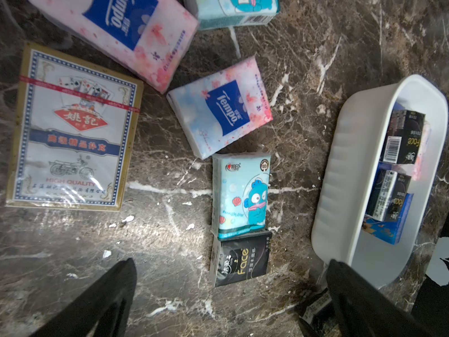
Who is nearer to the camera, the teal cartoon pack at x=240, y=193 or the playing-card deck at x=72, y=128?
I'd say the playing-card deck.

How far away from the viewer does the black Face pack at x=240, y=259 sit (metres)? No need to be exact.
Roughly 0.19 metres.

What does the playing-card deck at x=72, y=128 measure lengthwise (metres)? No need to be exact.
About 0.09 metres, I think.

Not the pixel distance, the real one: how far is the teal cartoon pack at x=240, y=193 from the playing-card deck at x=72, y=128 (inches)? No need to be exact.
My estimate is 5 inches.

